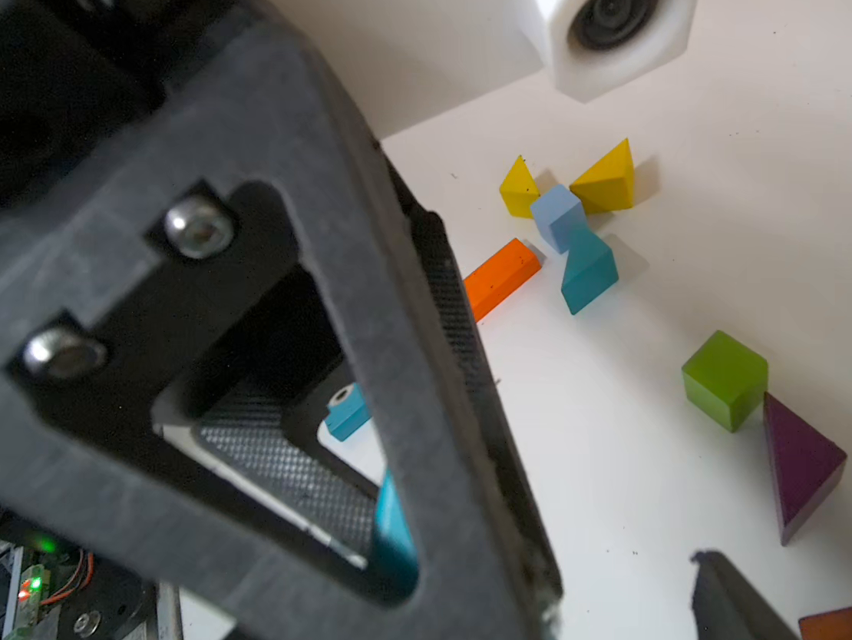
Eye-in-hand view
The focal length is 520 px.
gripper pushed 36 centimeters where it points... still short of the orange bar? Answer yes or no.
No

From the fingertips, how far forward (along the gripper axis) is the green cube @ [723, 372]?
About 15.0 centimeters

Which direction and how far sideways to align the fingertips with the orange bar?
Right: 0.6 centimeters

The gripper must shift which way to line up with the green cube @ [723, 372], left or right?
Right

